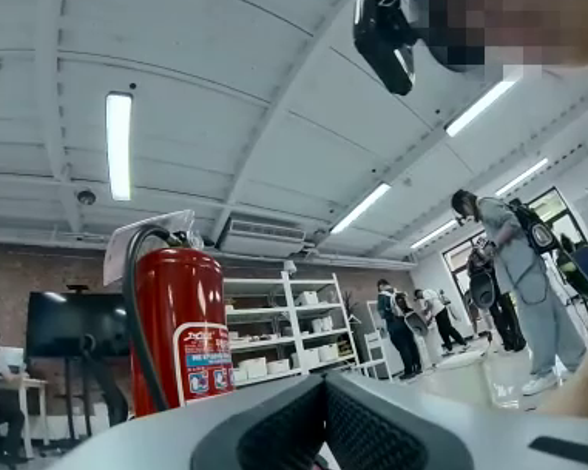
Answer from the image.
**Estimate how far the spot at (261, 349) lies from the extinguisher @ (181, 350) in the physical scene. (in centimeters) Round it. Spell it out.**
three hundred twenty-seven centimetres

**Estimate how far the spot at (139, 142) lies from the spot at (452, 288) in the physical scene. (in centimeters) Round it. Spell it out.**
six hundred sixty-six centimetres

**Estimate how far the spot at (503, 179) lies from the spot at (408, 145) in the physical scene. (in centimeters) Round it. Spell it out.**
two hundred fifty-seven centimetres

